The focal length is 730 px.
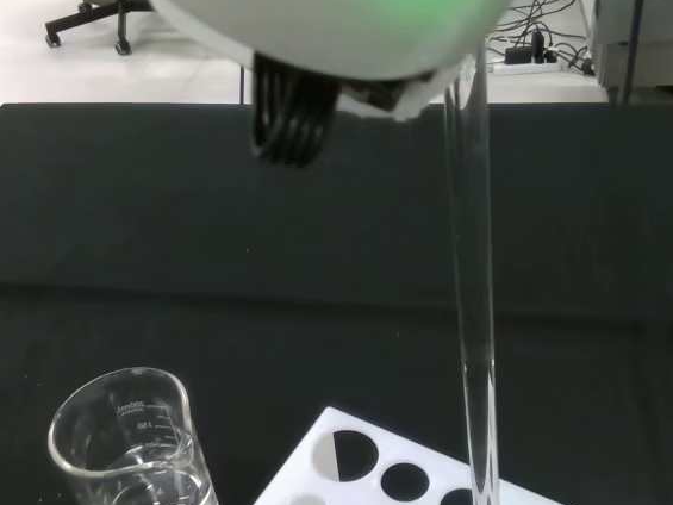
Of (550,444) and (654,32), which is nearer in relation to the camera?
(550,444)

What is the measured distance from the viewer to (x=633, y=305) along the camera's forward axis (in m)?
0.532

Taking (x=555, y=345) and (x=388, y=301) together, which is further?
(x=388, y=301)

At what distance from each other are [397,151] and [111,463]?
441 mm

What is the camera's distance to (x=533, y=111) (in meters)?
0.779

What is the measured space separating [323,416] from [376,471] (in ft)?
0.138

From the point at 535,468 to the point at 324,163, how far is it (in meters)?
0.389

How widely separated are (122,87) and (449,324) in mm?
2413

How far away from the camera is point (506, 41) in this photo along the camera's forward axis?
2.702m

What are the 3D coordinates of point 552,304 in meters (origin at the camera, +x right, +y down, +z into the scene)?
(0.158, 0.038, 0.539)

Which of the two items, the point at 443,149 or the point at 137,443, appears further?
the point at 443,149

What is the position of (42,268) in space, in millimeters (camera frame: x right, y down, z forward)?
(-251, 14, 622)

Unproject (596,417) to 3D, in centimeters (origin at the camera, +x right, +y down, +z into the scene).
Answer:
(16.1, 10.2, 45.5)

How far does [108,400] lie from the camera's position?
0.384 metres

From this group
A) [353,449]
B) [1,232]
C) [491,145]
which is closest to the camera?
[353,449]

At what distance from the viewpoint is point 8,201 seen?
713 mm

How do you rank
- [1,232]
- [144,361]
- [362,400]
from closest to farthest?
[362,400]
[144,361]
[1,232]

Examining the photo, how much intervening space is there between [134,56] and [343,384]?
105.87 inches

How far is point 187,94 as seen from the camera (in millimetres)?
2594

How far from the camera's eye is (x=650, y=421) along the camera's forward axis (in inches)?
17.72

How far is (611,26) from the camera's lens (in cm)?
208.1

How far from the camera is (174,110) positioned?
2.783 feet

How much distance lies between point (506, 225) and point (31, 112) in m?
0.585
